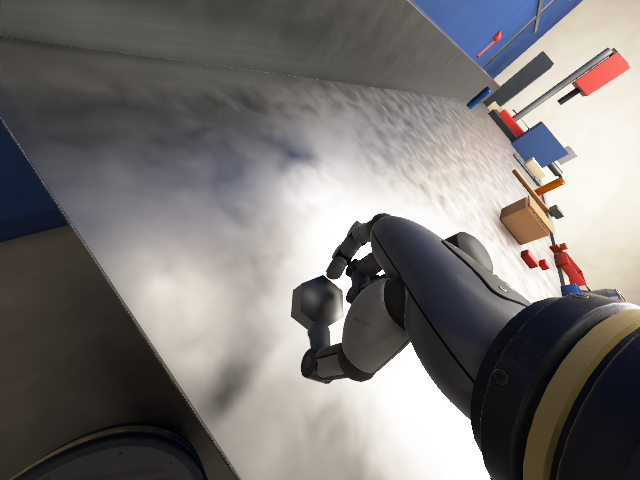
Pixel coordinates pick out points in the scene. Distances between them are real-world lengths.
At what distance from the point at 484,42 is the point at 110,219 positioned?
10.056 ft

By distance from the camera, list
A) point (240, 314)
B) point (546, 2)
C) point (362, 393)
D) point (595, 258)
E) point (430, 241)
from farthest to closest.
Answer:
1. point (595, 258)
2. point (546, 2)
3. point (362, 393)
4. point (240, 314)
5. point (430, 241)

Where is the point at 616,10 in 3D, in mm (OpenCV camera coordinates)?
(4243, -3284, 3213)

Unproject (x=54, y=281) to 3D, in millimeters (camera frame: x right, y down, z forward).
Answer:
(-934, 146, 790)

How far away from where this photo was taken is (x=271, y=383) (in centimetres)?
22.4

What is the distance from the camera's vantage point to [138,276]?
205 millimetres

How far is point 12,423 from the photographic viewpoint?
0.626m

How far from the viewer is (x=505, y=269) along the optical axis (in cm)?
71.3

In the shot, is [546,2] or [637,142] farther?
[637,142]

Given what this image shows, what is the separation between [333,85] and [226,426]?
749mm

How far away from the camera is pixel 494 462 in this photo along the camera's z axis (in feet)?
0.171

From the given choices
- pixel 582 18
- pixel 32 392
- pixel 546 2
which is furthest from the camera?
pixel 582 18

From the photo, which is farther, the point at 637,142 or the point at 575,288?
the point at 637,142

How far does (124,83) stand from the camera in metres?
0.285

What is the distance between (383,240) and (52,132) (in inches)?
12.96

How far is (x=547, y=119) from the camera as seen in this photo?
402.5cm

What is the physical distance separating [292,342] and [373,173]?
0.418 m

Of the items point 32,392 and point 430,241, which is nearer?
point 430,241

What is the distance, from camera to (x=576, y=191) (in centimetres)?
416.2

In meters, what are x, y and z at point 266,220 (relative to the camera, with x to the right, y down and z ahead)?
(-0.073, -0.027, 0.308)

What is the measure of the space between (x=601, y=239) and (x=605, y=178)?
1.154 meters

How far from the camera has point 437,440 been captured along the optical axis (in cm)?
29.8

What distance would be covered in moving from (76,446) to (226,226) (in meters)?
0.711
